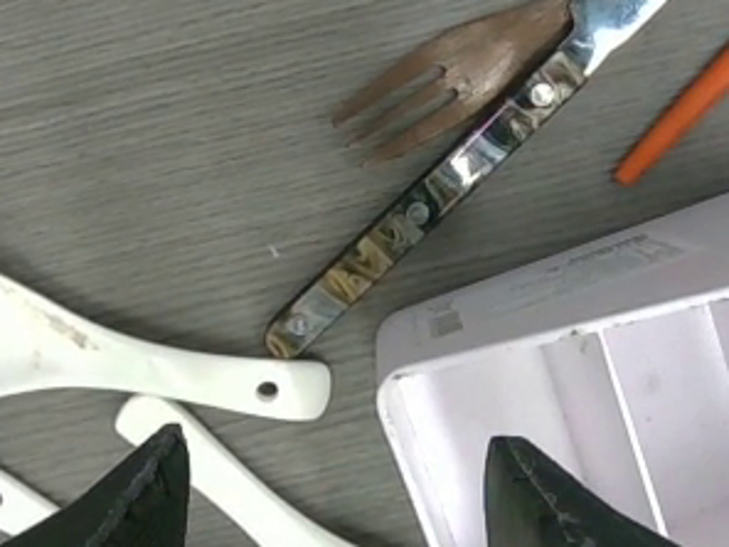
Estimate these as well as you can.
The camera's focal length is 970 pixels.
[request] What's the camera's distance to the surface at (245, 415), in cm?
[reply] 29 centimetres
[request] What's the camera's distance to the surface at (422, 247), in cm?
[reply] 28 centimetres
[request] What's the camera's distance to the surface at (252, 338), in cm?
[reply] 28 centimetres
[request] What's the camera's distance to the surface at (166, 476), in cm?
[reply] 12 centimetres
[request] What's the camera's distance to the surface at (121, 35), in cm?
[reply] 27 centimetres
[request] What's the camera's distance to the surface at (498, 417), in cm?
[reply] 28 centimetres
